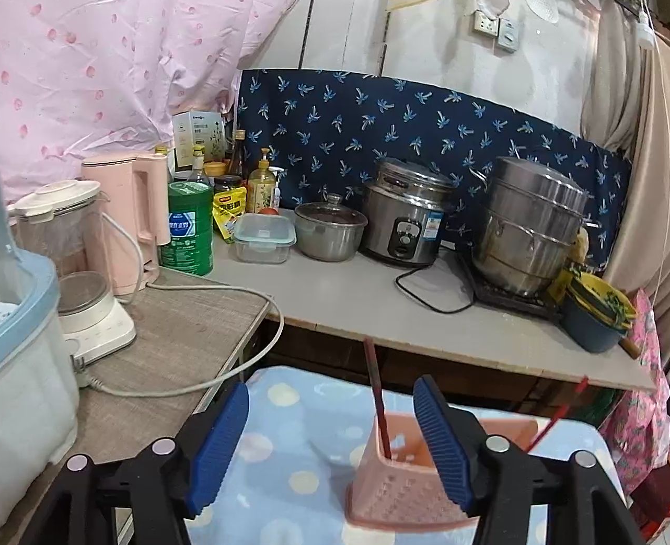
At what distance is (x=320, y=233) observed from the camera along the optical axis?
77.3 cm

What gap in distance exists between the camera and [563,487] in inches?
2.12

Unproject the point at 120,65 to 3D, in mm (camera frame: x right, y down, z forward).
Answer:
(-415, -420, 429)

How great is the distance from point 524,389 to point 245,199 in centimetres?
94.9

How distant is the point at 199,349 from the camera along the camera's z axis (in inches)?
16.31

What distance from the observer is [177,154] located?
32.47 inches

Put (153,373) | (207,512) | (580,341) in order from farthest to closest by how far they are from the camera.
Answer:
(580,341), (153,373), (207,512)

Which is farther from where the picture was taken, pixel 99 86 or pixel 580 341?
pixel 580 341

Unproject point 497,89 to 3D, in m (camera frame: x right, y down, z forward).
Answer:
(0.581, -0.667, 0.910)

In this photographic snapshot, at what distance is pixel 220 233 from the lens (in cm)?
85.8

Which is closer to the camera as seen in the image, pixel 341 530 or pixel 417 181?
pixel 341 530

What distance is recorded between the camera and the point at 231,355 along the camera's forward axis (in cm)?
41.6

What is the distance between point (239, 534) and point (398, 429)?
209 mm

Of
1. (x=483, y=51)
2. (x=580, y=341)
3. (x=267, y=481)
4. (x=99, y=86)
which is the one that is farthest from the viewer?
(x=483, y=51)

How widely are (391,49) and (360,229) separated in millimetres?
699

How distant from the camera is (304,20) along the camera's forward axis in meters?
0.91

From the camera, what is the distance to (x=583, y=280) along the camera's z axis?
0.70 m

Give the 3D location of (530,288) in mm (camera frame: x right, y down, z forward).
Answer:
(497, 32, 711)

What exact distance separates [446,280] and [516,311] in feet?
0.70

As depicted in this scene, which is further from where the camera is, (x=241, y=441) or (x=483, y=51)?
(x=483, y=51)

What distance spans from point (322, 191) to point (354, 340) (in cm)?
67.3

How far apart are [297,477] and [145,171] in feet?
1.61

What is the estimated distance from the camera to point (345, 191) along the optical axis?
108.3 centimetres
